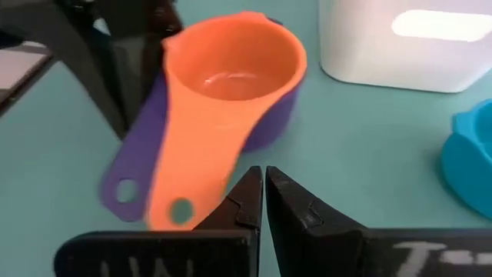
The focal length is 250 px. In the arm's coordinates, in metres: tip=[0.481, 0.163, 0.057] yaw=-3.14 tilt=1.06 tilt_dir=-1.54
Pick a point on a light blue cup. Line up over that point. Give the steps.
Light blue cup: at (467, 149)
Going straight down, the gripper lands at: (266, 222)
Gap right in the picture: about 0.110 m
Gap up in the picture: about 0.027 m
Picture right, in the arm's axes = (cos(yaw), sin(yaw)) = (cos(-3.14), sin(-3.14)) = (-1.000, -0.002)
Picture up, in the arm's axes = (-sin(yaw), cos(yaw)) = (0.002, -1.000)
Move = gap right * picture right + gap up * picture up = 0.110 * (-1.000, -0.002) + 0.027 * (0.002, -1.000) = (-0.110, -0.027) m
Goal = tip + move = (0.481, 0.163) + (-0.110, -0.027) = (0.371, 0.136) m
Distance to move = sqrt((-0.110)^2 + (-0.027)^2) = 0.113 m
Lined up before the move (within 0.02 m)? 0.113 >= 0.02, so no
